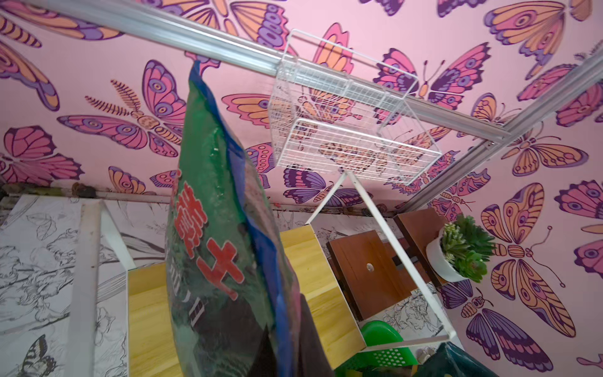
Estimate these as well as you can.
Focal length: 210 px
What is the direct line distance between the spot at (332, 79) and the spot at (137, 38)? Measure in mm.
About 305 mm.
What is the distance between the camera and the spot at (530, 322)? Measure in mm.
About 529 mm.
distance the spot at (332, 87) and the spot at (127, 167)
Measure in mm.
About 484 mm.
Is the spot at (332, 79) at less than 300 mm from the camera?
No.
Could you estimate how far the spot at (127, 167) is from the camera? Measure in mm.
About 491 mm.
